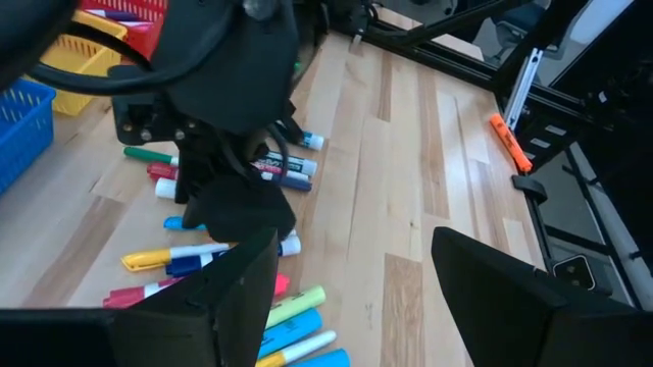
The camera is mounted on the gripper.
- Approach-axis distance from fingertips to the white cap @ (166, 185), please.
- 8.2 in.
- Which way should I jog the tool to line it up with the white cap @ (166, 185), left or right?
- Left.
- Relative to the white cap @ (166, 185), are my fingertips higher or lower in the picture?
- Lower.
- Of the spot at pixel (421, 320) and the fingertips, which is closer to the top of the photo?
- The fingertips.
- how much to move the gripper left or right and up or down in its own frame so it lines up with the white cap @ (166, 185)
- Left 6.7 in, then down 2.1 in.
